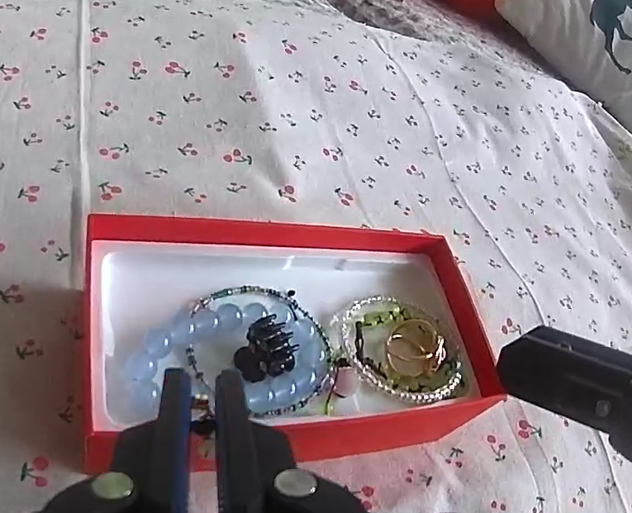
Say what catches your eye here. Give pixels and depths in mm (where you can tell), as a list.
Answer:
- blue bead bracelet (156, 351)
- red box (366, 433): 199 mm

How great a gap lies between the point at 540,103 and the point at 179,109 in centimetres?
42.3

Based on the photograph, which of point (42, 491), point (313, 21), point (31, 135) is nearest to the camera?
point (42, 491)

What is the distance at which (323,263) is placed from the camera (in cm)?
24.2

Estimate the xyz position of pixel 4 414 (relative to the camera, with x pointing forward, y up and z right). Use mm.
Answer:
(169, -65, -121)

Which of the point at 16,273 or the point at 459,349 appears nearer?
the point at 16,273

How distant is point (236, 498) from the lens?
0.249 feet

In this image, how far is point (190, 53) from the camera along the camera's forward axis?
350 mm

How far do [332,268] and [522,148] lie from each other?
1.123 ft

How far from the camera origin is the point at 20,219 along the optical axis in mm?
230

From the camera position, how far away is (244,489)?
0.078 meters

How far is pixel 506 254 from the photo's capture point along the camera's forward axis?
14.94 inches

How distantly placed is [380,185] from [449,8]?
1.940ft

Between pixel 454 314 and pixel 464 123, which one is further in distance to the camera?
pixel 464 123

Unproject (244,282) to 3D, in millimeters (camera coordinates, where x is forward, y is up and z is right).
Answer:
(222, -12, -31)

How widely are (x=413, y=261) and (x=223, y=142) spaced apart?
14.8 cm

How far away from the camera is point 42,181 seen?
251 mm

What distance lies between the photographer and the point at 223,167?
0.313 meters
